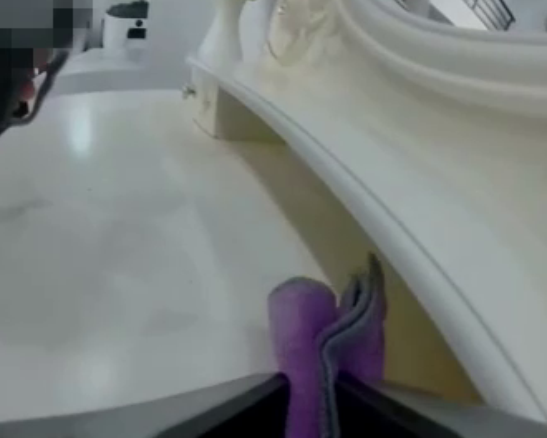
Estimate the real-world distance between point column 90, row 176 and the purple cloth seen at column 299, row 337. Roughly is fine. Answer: Straight line: 250 mm.
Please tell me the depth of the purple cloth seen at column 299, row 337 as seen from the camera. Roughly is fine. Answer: It's 100 mm away.
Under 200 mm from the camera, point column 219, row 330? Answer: yep
